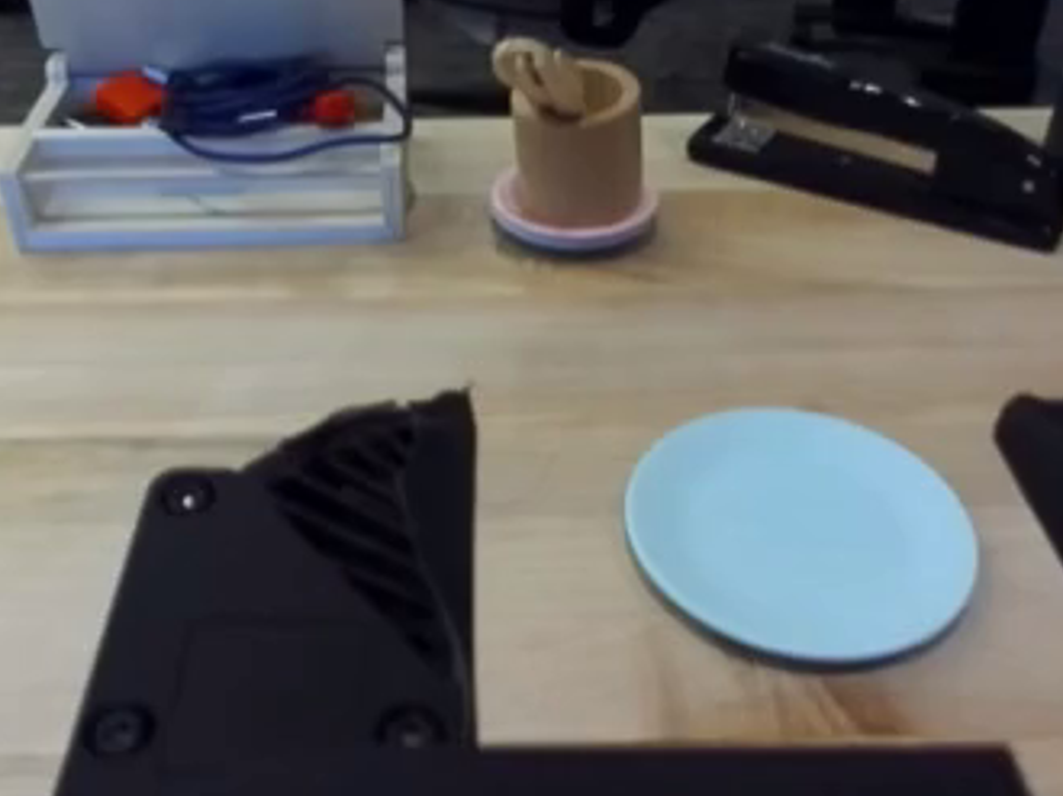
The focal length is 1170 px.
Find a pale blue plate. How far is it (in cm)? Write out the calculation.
Position in the image: (800, 536)
Edges: (629, 536), (974, 536)
Span in pixels = 974 - 629 = 345 px
Actual span ≈ 11.3 cm
Distance = focal length × actual span / span in pixels = 1170 × 11.3 / 345 = 38.3 cm
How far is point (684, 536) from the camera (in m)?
0.394
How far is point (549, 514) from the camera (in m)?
0.410
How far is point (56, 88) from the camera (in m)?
0.605
